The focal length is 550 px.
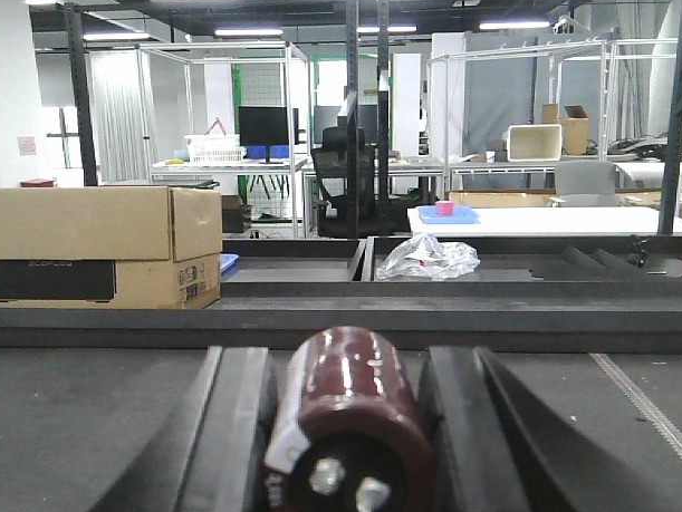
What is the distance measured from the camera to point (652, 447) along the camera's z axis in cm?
66.5

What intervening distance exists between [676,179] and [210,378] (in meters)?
1.910

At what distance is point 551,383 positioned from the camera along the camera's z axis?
2.718ft

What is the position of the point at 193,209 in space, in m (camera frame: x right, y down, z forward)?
(-0.278, -0.089, 1.047)

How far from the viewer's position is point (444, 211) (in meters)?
2.158

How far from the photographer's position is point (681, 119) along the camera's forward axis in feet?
5.355

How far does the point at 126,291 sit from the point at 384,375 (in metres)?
0.977

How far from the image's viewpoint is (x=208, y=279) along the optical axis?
112.4cm

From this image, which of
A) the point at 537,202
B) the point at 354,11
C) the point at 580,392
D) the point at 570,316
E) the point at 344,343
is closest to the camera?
the point at 344,343

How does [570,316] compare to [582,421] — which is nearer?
[582,421]

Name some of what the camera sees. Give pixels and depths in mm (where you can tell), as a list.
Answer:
- dark brown cylindrical capacitor (347, 424): 88 mm
- crumpled clear plastic bag (425, 259)
- shallow black tray (548, 276)

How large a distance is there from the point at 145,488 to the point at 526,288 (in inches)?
43.73

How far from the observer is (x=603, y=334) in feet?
2.967

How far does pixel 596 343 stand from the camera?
0.911 m

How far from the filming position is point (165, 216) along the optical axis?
0.964 m

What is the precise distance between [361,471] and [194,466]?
0.025 m

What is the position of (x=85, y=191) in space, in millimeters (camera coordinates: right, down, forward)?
(-445, -113, 971)

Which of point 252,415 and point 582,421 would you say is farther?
point 582,421
